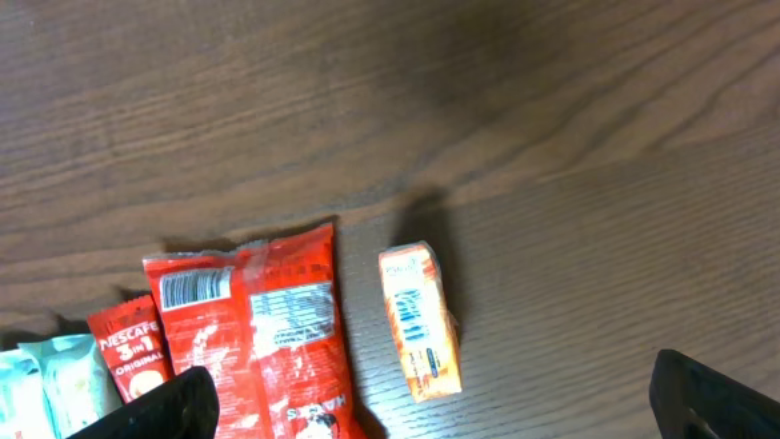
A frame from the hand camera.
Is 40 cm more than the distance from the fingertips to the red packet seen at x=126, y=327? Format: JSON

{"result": true}

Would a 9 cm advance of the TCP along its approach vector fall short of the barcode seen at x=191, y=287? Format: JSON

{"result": true}

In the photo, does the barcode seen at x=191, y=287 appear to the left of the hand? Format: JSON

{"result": true}

